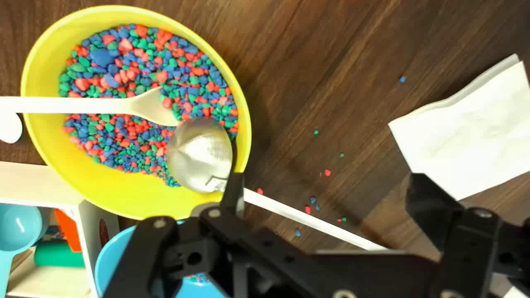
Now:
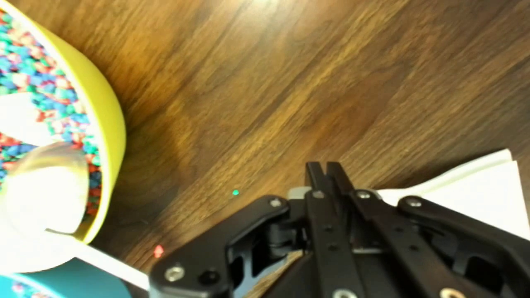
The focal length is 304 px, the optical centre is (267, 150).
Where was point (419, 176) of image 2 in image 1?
[453, 88]
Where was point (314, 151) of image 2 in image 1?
[373, 86]
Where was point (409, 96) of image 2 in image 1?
[440, 29]
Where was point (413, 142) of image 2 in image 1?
[446, 63]
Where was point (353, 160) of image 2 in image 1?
[403, 87]
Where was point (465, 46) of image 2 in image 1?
out of view
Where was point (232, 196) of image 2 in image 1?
[314, 136]
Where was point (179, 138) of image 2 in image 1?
[268, 100]
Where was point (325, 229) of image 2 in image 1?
on the gripper
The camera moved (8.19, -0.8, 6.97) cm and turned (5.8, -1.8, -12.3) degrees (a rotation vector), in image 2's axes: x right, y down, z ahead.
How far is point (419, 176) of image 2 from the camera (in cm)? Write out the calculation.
In image 1: (453, 88)
Lens distortion: small
Without the rotation = (453, 88) rotated by (-5.8, 1.8, 12.3) degrees = (470, 161)
Disparity in x = 470 - 419 = 51 px
Pixels from centre = 470 - 267 = 203 px
Depth = (focal length * move right - pixels from centre * move ahead) / disparity = (304 * 8.19 - 203 * 6.97) / 51 = (2489.76 - 1414.91) / 51 = 1074.85 / 51 = 21.1 cm
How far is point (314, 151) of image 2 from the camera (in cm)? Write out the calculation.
In image 1: (373, 86)
Lens distortion: small
Without the rotation = (373, 86) rotated by (-5.8, 1.8, 12.3) degrees = (390, 142)
Disparity in x = 390 - 314 = 76 px
Pixels from centre = 390 - 267 = 123 px
Depth = (focal length * move right - pixels from centre * move ahead) / disparity = (304 * 8.19 - 123 * 6.97) / 76 = (2489.76 - 857.31) / 76 = 1632.45 / 76 = 21.5 cm
